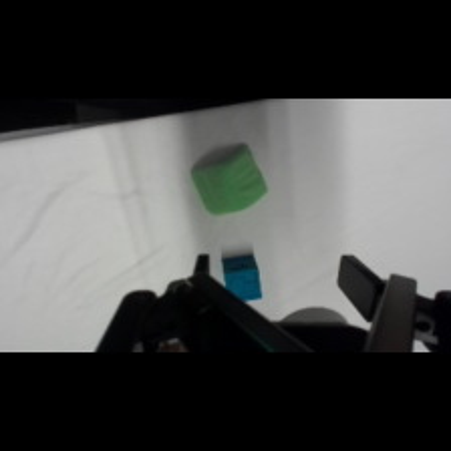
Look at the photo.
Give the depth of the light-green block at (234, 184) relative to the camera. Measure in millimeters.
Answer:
352
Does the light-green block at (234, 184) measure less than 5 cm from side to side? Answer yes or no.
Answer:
No
